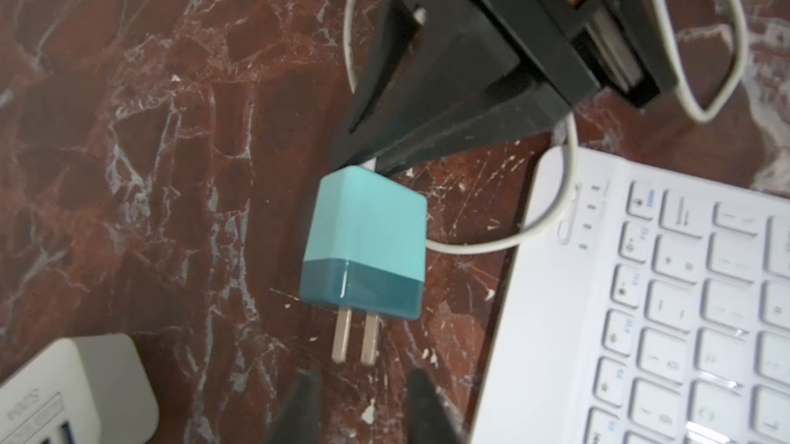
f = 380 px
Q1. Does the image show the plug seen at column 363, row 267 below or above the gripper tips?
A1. The plug seen at column 363, row 267 appears above the gripper tips in the image.

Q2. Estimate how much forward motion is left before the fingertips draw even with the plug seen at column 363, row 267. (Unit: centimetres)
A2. The plug seen at column 363, row 267: 3.5 cm.

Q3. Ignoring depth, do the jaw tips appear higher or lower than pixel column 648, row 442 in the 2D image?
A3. The jaw tips are higher in the 2D image.

